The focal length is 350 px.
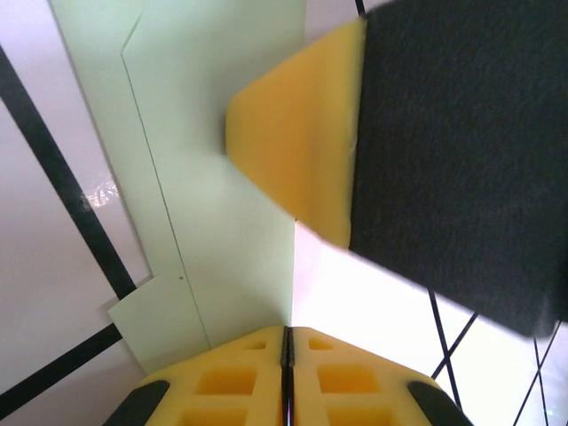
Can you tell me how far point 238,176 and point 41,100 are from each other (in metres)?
0.042

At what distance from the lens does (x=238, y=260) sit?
8.8cm

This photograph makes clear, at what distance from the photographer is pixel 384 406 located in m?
0.057

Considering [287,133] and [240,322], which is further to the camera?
[240,322]

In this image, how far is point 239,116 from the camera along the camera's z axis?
2.95 inches

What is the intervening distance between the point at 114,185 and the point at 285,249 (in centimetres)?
4.7

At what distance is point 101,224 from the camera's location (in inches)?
2.68

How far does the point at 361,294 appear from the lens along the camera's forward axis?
0.119 meters

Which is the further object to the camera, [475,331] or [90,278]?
[475,331]

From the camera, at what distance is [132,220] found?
72mm

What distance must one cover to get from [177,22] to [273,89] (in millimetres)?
31

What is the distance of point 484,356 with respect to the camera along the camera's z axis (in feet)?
0.604

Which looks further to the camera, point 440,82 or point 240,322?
point 240,322

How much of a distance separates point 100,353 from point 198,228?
0.032 meters

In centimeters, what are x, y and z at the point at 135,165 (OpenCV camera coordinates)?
(-3.0, -1.0, 7.2)

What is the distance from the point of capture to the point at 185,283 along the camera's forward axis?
0.260 feet

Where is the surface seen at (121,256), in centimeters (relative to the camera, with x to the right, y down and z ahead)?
(-3.3, 0.8, 7.1)

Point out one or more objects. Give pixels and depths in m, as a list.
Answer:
- folded green paper [212,177]: 0.083 m
